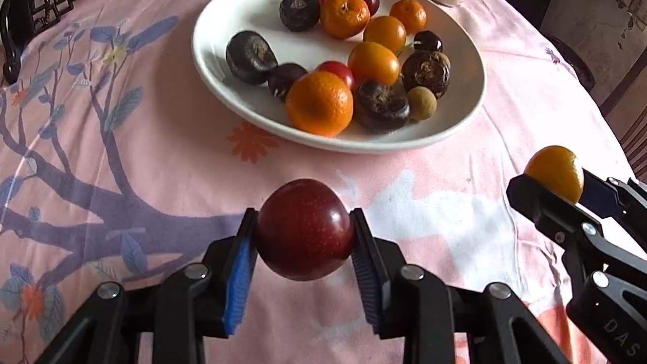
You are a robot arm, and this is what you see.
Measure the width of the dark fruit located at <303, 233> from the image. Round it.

Roughly 3 centimetres.

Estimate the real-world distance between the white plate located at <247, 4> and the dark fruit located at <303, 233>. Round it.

Roughly 25 centimetres.

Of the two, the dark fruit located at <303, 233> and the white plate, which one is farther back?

The white plate.

